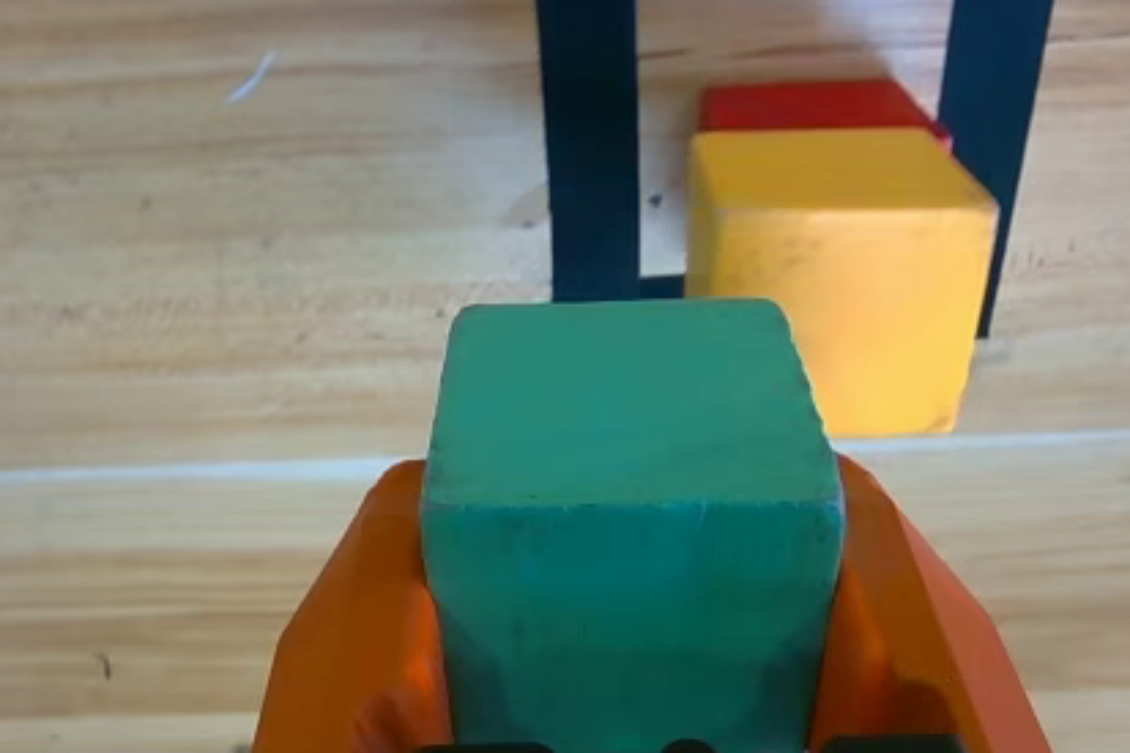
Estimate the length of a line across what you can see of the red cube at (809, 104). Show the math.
True size: about 4.3 cm
Edge pixels: (702, 97), (926, 112)
Apparent size = sqrt((926 - 702)^2 + (112 - 97)^2) = 225 px
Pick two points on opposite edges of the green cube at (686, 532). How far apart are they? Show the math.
True size: about 4.1 cm
Edge pixels: (425, 539), (843, 528)
Apparent size = sqrt((843 - 425)^2 + (539 - 528)^2) = 418 px
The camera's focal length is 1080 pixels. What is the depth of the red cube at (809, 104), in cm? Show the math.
Depth = focal length * true size / apparent size = 1080 * 4.3 / 225 = 20.6 cm
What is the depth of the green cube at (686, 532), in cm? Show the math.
Depth = focal length * true size / apparent size = 1080 * 4.1 / 418 = 10.6 cm
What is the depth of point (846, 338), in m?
0.16
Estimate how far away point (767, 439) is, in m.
0.11
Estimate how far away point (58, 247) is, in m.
0.24
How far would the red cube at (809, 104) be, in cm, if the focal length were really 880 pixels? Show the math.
Depth = focal length * true size / apparent size = 880 * 4.3 / 225 = 16.8 cm
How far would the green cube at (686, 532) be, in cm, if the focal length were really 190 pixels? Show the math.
Depth = focal length * true size / apparent size = 190 * 4.1 / 418 = 1.9 cm
